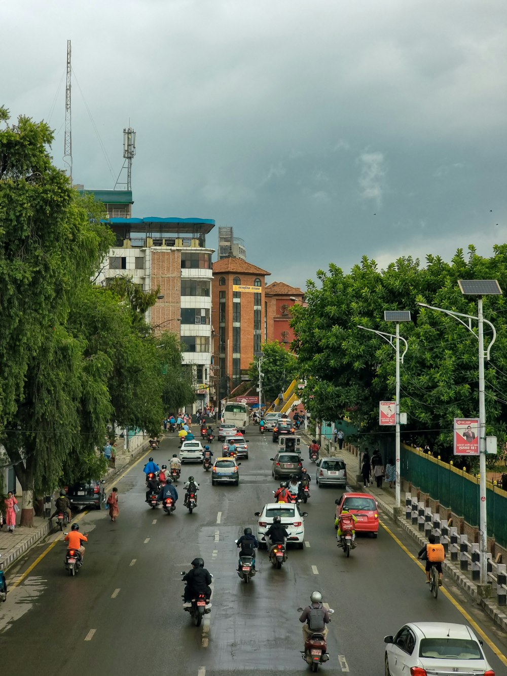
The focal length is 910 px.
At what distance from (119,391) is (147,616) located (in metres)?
22.2

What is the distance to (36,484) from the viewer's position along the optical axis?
3047 cm

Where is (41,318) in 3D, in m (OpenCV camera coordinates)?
(-5.70, -0.53, 24.58)

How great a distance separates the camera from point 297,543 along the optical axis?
27734 mm

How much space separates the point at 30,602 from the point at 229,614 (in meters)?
4.74

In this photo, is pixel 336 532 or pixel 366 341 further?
pixel 366 341

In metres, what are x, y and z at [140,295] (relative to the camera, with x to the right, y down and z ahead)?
(-8.48, -3.20, 68.75)

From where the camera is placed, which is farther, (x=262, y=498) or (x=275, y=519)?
(x=262, y=498)

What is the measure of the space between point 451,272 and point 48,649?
33625 millimetres

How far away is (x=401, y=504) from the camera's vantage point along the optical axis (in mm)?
38062

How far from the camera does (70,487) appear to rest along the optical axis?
37.0 meters

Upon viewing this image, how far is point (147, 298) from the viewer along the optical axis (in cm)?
6944

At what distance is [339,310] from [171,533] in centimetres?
2002

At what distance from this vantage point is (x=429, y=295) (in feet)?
150

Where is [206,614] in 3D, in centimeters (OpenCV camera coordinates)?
(-98, 575, 1900)

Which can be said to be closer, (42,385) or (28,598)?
(28,598)

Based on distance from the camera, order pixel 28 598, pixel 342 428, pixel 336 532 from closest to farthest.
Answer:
pixel 28 598 < pixel 336 532 < pixel 342 428

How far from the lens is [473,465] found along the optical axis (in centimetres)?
4375

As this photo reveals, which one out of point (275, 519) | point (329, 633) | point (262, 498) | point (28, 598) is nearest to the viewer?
point (329, 633)

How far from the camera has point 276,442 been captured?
77.8 m

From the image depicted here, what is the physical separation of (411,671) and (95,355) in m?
23.5

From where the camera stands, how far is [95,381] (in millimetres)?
33906

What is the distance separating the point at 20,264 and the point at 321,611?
12.6 meters
